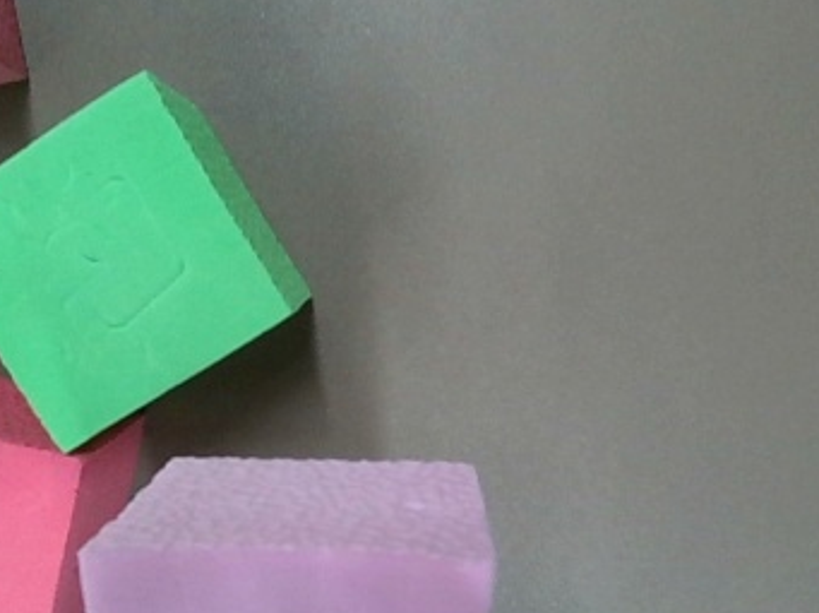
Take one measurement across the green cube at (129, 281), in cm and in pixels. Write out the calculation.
Actual size ≈ 6.0 cm
Opposite edges: (35, 139), (192, 375)
Size in the image = sqrt((192 - 35)^2 + (375 - 139)^2) = 283 px
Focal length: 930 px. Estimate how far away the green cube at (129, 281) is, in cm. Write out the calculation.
Distance from the camera = focal length * actual size / size in the image = 930 * 6.0 / 283 = 19.7 cm
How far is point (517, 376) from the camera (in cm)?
26.4
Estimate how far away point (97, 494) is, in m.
0.23
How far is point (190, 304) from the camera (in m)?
0.20
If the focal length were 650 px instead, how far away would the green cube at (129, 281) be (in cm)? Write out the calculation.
Distance from the camera = focal length * actual size / size in the image = 650 * 6.0 / 283 = 13.8 cm
